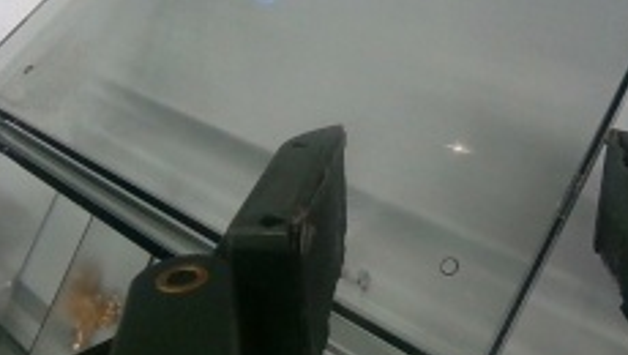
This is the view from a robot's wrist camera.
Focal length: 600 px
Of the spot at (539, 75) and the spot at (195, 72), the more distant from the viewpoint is the spot at (195, 72).
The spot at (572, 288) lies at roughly 11.8 cm from the camera.
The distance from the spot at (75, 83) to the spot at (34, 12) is 5.5 cm.
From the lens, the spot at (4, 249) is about 24.0 cm away.
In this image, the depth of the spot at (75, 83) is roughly 24.4 cm.
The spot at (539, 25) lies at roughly 13.5 cm from the camera.
